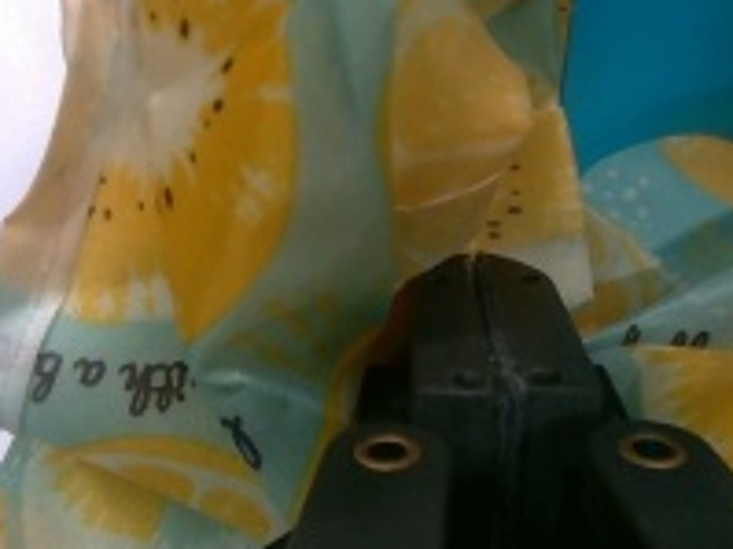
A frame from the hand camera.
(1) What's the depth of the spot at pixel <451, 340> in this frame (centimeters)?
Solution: Roughly 8.4cm.
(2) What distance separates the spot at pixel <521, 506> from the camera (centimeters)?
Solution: Maybe 7.9cm.
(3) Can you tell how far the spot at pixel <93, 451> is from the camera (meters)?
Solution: That's 0.085m.
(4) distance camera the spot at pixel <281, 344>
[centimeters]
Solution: 8.0cm or so.
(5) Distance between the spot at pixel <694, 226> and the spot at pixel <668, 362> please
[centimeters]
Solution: Best guess: 2.0cm.
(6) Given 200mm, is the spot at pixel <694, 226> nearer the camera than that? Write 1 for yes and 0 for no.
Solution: 1
